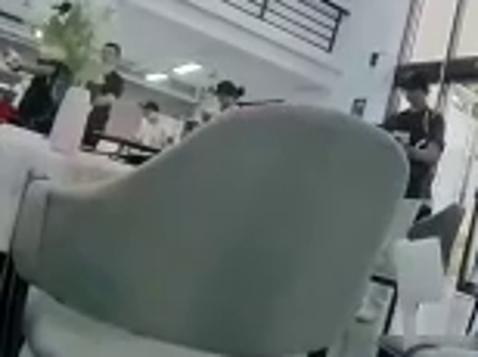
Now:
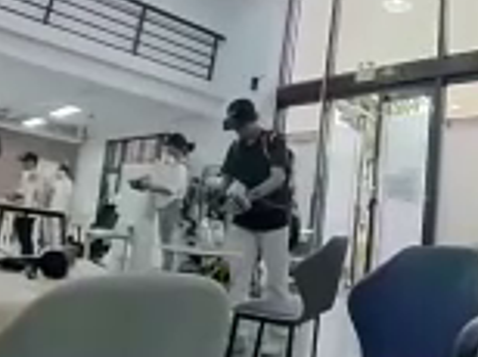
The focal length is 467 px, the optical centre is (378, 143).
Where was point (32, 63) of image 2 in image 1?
[163, 16]
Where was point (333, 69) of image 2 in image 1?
[455, 52]
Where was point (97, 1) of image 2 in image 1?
out of view
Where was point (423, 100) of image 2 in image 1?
out of view
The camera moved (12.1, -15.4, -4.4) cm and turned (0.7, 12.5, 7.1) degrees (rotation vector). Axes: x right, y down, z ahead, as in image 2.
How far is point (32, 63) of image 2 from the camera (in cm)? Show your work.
In image 1: (163, 16)
Lens distortion: too large to triangulate
Depth by eye ≈ 455.8 cm
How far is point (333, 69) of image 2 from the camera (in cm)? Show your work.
In image 1: (455, 52)
Lens distortion: small
Without the rotation = (455, 52) rotated by (-0.7, -12.5, -7.1) degrees = (341, 56)
Parallax in y = 56 − 69 = -13 px
Pixels from centre = 56 − 143 = -87 px
Depth = (focal length × move down − pixels from centre × move ahead) / parallax = (467 × (-15.4) − (-87) × (-4.4)) / (-13) = (-7191.8 − 382.8) / (-13) = -7574.6 / (-13) = 582.7 cm
